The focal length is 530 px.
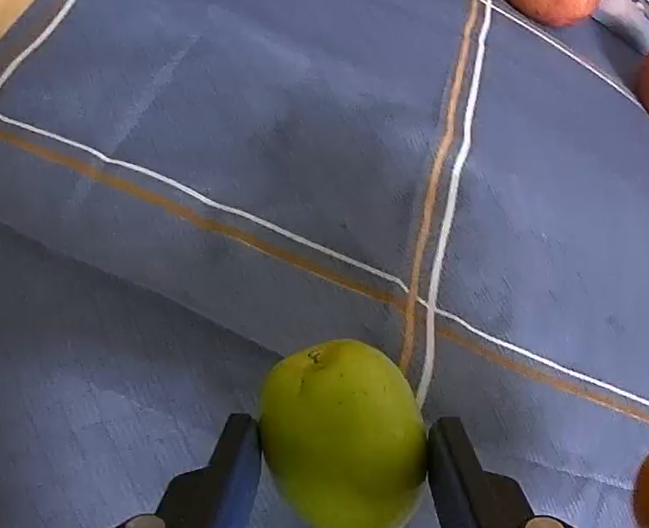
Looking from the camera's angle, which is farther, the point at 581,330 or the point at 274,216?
the point at 581,330

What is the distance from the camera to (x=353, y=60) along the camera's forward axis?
0.244 meters

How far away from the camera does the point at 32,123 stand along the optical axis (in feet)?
0.593

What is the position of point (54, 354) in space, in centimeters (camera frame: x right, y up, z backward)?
(-8.8, -2.8, -15.4)

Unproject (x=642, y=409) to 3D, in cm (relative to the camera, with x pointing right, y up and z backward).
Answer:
(15.7, -7.1, -22.0)

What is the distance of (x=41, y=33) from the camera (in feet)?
0.649

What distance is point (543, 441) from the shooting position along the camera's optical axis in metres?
0.197

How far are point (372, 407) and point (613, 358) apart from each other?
0.175 m

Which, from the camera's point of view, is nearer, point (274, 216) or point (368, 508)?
point (368, 508)

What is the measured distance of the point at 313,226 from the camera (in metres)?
0.201

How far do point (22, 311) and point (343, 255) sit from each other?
118mm

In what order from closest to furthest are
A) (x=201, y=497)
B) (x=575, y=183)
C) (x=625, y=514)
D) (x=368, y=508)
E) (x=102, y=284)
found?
(x=201, y=497) → (x=368, y=508) → (x=102, y=284) → (x=625, y=514) → (x=575, y=183)

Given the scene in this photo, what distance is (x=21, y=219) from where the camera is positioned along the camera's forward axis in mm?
166

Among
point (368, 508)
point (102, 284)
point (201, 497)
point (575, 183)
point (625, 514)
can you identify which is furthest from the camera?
point (575, 183)

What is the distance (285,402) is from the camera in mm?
112

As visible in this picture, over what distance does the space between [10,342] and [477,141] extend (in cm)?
22.2

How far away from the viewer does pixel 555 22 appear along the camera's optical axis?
12.35 inches

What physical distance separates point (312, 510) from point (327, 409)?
26 millimetres

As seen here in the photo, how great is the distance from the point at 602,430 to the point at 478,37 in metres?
0.228

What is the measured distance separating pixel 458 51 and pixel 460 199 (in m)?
0.102

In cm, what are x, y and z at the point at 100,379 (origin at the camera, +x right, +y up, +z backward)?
(-7.2, -3.6, -15.6)

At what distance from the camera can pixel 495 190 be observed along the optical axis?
240 millimetres

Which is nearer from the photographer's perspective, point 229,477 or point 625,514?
point 229,477
